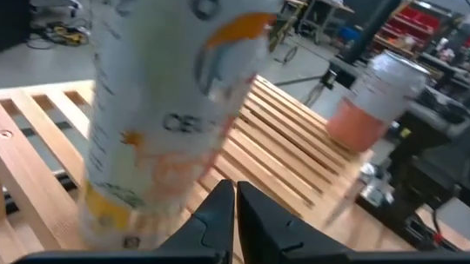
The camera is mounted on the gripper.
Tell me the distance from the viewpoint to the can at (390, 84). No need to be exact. Approximately 31 cm.
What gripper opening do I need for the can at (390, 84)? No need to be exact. About 6 cm, judging by the image.
